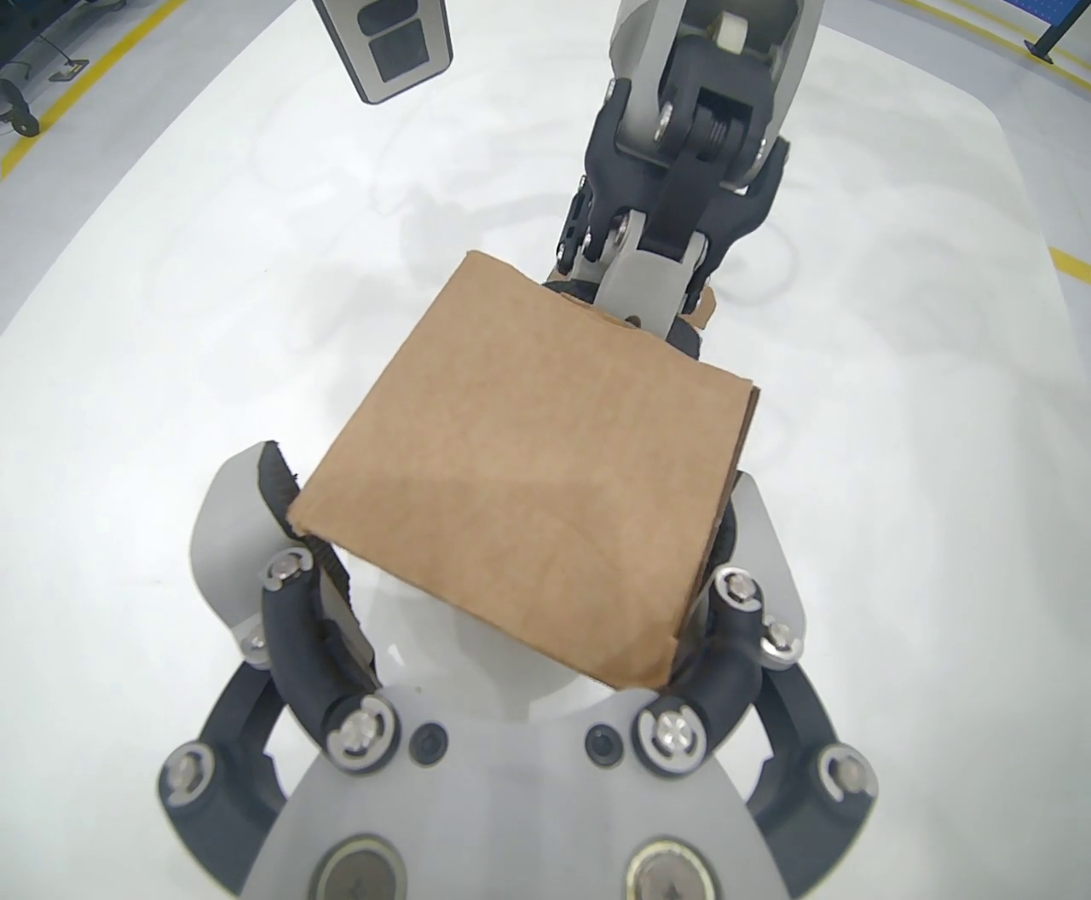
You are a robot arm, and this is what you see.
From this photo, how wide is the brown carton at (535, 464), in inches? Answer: 3.3 inches
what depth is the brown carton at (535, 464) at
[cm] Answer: The camera is 8.9 centimetres from the brown carton at (535, 464).
